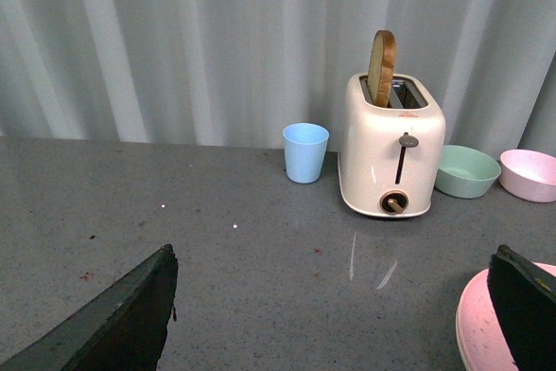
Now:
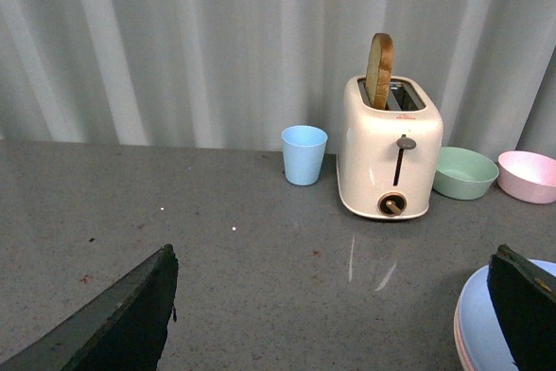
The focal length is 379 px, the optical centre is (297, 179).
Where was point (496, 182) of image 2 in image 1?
[498, 180]
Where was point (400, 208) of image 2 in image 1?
[402, 206]
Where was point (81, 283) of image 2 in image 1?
[82, 280]
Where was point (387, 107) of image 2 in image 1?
[389, 105]
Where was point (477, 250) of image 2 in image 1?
[478, 248]
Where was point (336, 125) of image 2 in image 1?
[337, 123]
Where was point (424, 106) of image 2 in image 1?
[426, 104]
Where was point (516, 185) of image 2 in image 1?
[518, 184]
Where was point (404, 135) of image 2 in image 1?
[406, 133]
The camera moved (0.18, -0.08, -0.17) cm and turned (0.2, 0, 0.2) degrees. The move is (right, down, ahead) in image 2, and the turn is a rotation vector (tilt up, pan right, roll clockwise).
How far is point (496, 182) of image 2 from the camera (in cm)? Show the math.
Match in image 1: (498, 180)
Lens distortion: small
With the camera's turn undone = (498, 180) rotated by (-0.2, 0, -0.2) degrees = (498, 181)
Disparity in x = 498 − 496 = 2 px, too small to triangulate
Estimated depth ≈ 67.6 cm
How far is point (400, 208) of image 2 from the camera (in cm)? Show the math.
Match in image 1: (402, 206)
Lens distortion: small
With the camera's turn undone = (402, 206) rotated by (-0.2, 0, -0.2) degrees = (402, 207)
Disparity in x = 402 − 400 = 2 px, too small to triangulate
Estimated depth ≈ 53.8 cm
